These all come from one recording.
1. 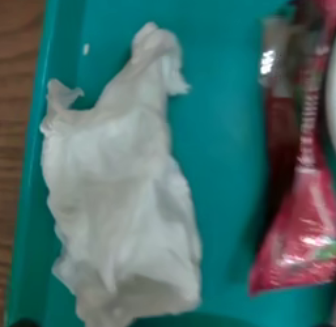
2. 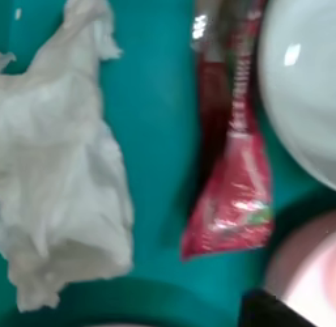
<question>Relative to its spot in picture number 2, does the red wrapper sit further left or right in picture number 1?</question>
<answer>right</answer>
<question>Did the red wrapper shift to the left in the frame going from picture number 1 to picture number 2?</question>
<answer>yes</answer>
